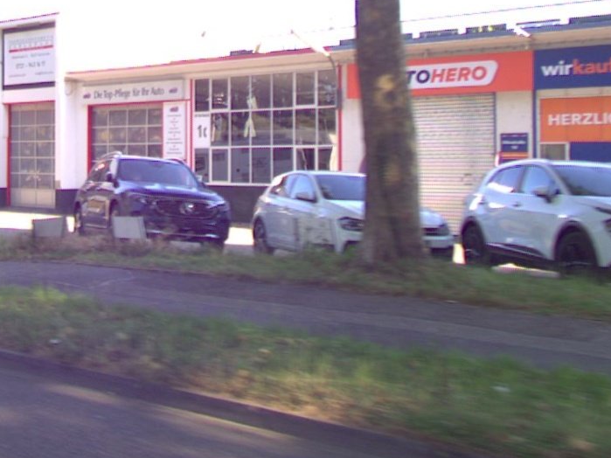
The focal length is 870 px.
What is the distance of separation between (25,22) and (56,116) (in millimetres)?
4076

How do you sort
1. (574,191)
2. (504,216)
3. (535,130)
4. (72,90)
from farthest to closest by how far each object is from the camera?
(72,90), (535,130), (504,216), (574,191)

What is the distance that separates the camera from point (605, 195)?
10817 mm

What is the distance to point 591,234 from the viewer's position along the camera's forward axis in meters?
10.9

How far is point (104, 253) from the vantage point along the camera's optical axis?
11.2 metres

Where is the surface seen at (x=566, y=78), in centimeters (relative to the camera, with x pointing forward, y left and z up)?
(2336, -632, 371)

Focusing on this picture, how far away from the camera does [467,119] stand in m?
25.0

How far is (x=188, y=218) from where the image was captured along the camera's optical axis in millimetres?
13135

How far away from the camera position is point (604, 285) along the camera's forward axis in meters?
8.74

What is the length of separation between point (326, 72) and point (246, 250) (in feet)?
57.4

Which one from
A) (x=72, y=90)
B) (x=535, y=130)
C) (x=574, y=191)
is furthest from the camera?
(x=72, y=90)

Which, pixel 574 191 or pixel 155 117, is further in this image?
pixel 155 117

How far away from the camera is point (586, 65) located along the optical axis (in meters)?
23.1

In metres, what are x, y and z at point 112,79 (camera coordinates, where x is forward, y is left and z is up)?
(30.70, 6.91, 5.20)

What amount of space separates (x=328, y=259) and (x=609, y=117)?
15390 millimetres

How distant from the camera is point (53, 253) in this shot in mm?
11366

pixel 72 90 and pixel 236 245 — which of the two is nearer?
pixel 236 245

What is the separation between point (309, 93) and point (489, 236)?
64.8 ft

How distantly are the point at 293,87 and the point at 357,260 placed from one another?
2240 cm

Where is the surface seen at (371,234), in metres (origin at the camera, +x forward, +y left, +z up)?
(11.59, -0.79, -0.06)

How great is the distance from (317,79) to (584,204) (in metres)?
16.6

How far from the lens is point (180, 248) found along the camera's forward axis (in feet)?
38.5

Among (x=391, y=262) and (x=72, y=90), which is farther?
(x=72, y=90)
